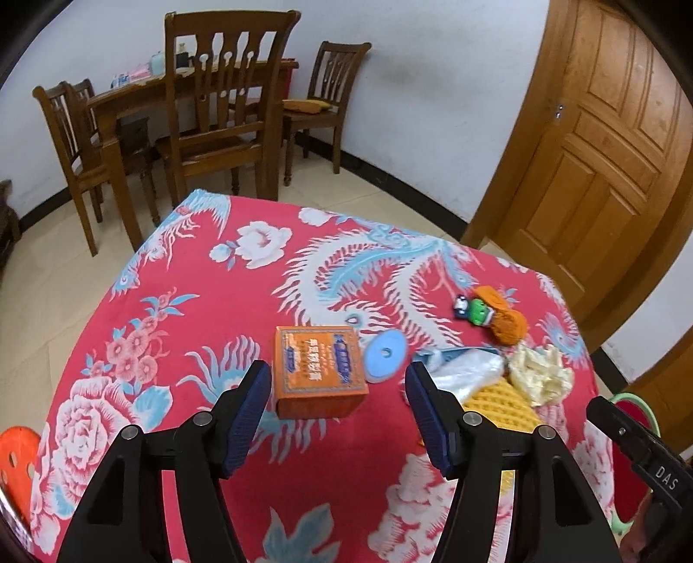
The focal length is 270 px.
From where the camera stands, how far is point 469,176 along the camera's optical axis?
114.7 cm

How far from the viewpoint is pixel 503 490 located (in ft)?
0.442

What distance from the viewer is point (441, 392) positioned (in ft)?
0.304

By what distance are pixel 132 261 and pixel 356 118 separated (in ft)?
5.512

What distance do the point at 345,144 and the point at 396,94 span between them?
54.2 cm

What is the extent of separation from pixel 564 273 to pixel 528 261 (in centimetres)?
24.2

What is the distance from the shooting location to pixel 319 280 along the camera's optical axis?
244mm

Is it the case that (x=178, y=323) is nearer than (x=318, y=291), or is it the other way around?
(x=178, y=323)

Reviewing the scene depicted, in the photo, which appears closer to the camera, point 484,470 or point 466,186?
point 484,470

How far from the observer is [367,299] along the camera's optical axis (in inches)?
9.38

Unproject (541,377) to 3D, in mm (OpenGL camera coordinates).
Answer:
(164, -66, -166)

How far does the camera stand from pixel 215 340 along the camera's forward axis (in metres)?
0.186

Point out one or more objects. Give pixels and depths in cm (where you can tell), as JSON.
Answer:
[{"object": "orange cardboard box", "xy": [318, 373], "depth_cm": 13.7}, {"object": "dining table", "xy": [130, 100]}, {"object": "wooden door", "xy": [607, 152]}, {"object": "clear plastic bag", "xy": [468, 368]}, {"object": "blue round lid", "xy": [386, 355], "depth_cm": 20.2}, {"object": "red floral tablecloth", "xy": [195, 329], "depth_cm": 18.8}]

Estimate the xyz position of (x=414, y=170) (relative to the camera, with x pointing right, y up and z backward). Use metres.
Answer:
(0.419, 0.722, -1.373)

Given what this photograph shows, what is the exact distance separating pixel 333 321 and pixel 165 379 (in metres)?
0.140

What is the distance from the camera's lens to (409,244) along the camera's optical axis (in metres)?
0.306

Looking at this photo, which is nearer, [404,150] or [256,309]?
[256,309]

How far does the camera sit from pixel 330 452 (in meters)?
0.149
